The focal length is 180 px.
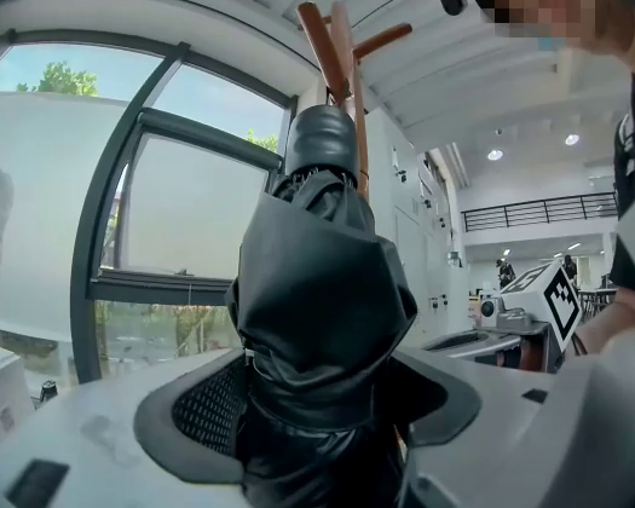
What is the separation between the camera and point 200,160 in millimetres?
865

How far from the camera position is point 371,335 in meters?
0.073

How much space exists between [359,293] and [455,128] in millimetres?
2307

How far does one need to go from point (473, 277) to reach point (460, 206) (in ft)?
8.997

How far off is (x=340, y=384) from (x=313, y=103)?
1.426 metres

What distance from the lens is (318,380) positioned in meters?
0.072

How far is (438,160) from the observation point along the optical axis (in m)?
4.713

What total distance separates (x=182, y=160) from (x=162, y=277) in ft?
2.101

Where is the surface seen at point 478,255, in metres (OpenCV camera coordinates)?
(6.287, 0.034, 5.851)

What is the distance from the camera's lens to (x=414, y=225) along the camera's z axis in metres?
0.664

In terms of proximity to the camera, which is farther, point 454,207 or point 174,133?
point 454,207

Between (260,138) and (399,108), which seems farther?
(399,108)

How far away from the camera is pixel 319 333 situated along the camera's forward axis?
0.075m

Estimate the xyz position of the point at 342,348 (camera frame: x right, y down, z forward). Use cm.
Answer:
(1.1, 4.1, 7.4)

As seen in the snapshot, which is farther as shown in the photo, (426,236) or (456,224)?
(456,224)

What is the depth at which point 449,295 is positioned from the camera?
3.292ft

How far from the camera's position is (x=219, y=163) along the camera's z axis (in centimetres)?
93.8
